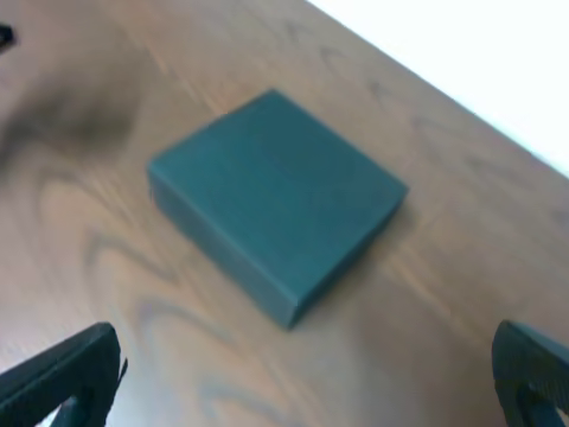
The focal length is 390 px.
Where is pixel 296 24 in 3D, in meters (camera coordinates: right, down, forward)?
(0.023, -0.339, 0.684)

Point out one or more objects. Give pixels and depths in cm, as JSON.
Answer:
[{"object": "container", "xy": [281, 202], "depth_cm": 36.6}]

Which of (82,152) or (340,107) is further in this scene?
(340,107)

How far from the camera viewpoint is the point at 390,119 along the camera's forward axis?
576 mm

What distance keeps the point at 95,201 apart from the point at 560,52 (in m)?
0.64

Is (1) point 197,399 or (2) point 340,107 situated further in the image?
(2) point 340,107

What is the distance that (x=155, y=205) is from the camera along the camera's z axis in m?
0.44

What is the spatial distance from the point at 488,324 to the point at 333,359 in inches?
7.19

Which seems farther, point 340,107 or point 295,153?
point 340,107

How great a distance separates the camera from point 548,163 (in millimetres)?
570

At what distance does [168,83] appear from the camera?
0.56 meters

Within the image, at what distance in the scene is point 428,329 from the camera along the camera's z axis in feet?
1.32

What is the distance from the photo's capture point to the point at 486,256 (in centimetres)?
46.2

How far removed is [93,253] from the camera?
407mm

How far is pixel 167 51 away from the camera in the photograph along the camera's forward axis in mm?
597

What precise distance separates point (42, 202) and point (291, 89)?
0.36 metres

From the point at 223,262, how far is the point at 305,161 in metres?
0.13

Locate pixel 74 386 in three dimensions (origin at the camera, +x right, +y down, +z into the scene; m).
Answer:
(-0.044, 0.036, 0.082)
